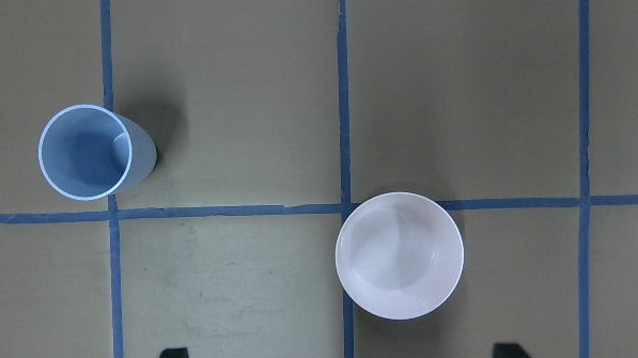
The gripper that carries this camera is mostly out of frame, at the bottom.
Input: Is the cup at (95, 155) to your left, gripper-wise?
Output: Yes
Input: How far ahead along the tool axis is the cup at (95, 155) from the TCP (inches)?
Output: 13.3in
